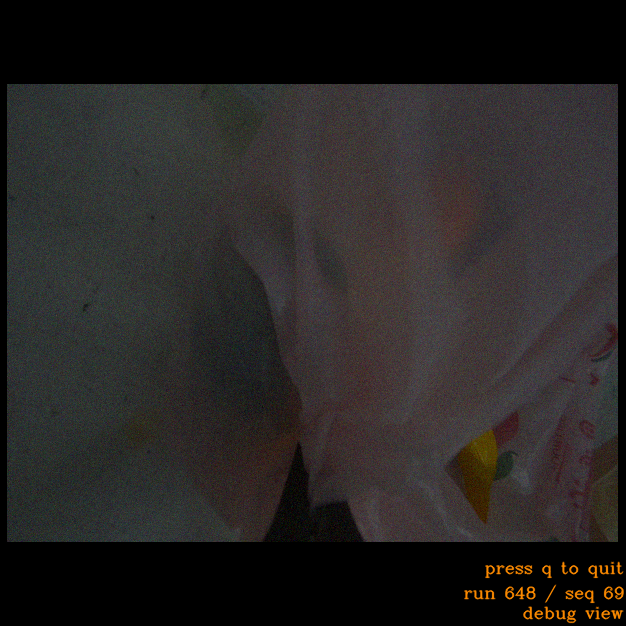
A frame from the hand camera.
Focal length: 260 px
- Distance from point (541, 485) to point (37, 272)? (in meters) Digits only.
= 0.303
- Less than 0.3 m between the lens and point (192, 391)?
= yep
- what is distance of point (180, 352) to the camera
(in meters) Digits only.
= 0.115
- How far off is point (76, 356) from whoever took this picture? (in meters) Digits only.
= 0.097
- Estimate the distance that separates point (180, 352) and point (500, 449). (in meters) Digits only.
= 0.224
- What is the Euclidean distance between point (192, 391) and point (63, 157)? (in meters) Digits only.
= 0.100
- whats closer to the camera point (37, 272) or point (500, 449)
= point (37, 272)
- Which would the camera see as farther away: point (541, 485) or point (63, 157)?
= point (541, 485)
